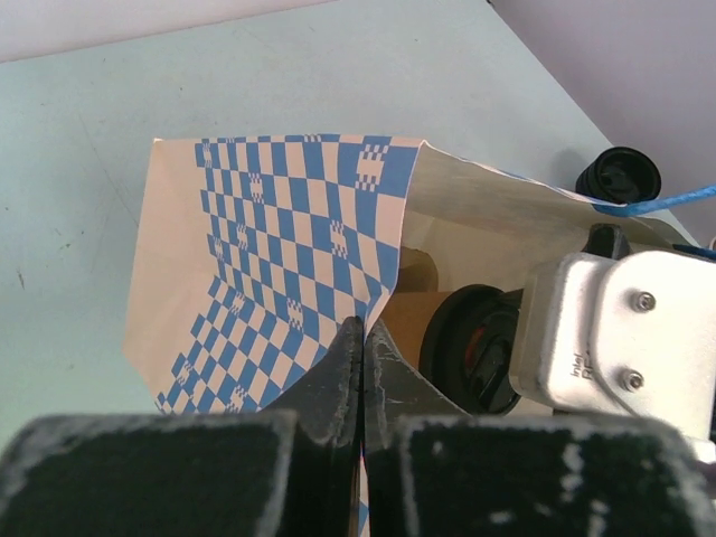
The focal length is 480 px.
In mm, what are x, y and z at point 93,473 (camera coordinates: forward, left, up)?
(32, 18, -14)

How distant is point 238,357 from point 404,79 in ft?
1.915

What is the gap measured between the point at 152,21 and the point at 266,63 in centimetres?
14.5

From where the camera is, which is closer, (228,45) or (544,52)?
(228,45)

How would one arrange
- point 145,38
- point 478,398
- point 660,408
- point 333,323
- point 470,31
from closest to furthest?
point 660,408 < point 333,323 < point 478,398 < point 145,38 < point 470,31

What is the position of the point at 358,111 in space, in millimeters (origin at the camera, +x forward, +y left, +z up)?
(642, -1, 210)

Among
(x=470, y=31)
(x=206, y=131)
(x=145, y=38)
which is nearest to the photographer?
(x=206, y=131)

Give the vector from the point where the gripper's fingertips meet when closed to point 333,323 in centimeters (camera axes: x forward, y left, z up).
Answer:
(1.4, 1.0, -0.1)

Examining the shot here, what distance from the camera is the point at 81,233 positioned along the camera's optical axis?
1.583 ft

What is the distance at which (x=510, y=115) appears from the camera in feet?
2.331

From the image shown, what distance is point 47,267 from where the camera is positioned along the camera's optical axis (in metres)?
0.461

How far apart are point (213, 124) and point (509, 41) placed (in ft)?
1.698

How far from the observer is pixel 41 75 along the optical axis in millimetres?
551

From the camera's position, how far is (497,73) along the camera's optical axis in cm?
74.7

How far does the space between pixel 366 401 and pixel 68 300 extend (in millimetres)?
456

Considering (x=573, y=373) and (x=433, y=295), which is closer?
(x=573, y=373)

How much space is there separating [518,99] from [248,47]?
1.326 ft

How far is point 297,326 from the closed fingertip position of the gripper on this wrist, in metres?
0.044

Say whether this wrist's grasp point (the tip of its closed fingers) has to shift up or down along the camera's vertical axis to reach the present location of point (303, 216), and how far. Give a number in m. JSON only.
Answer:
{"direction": "up", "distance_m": 0.036}

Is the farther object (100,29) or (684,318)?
(100,29)

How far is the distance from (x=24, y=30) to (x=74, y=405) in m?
0.417

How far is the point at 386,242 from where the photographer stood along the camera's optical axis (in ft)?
0.437

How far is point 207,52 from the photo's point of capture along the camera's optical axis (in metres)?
0.626

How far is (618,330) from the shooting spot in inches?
4.64

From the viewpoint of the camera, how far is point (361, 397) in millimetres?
92

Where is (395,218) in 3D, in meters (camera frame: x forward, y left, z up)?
(0.128, -0.010, 0.013)

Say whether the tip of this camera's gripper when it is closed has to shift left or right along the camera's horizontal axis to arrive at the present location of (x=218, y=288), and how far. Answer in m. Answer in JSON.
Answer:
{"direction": "left", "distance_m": 0.071}
